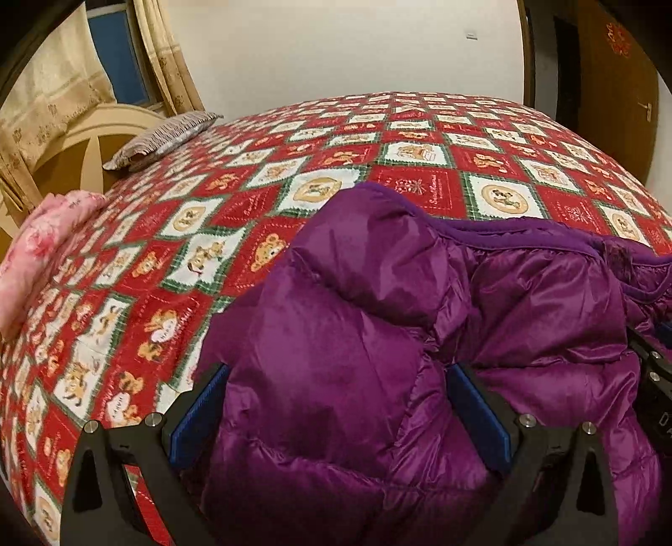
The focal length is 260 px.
Find a striped pillow. Give the pixel, then the depth in mm.
(162, 139), 801 mm
